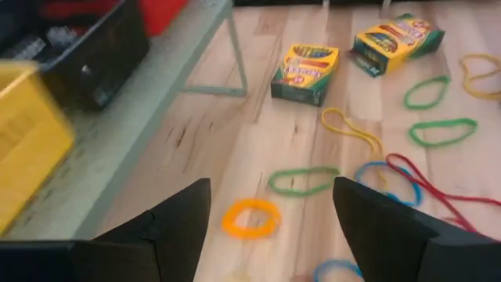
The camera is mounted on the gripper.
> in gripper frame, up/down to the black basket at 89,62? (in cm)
up: 4.9
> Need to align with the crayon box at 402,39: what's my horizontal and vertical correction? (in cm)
right: 20.3 / up: 7.3
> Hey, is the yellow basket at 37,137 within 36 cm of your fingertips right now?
Yes
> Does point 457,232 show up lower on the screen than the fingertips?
Yes
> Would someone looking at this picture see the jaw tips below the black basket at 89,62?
Yes
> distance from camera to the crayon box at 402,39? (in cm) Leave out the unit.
35.8
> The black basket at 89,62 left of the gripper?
Yes
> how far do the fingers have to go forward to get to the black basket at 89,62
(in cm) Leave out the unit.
7.9
